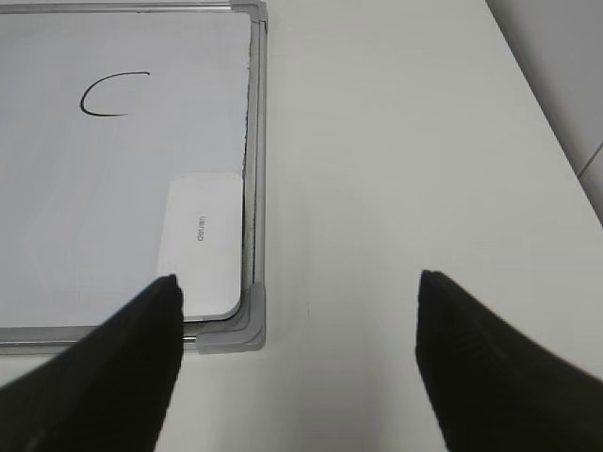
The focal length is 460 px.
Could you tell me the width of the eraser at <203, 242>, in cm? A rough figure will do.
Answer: about 7 cm
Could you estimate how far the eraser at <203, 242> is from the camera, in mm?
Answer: about 359 mm
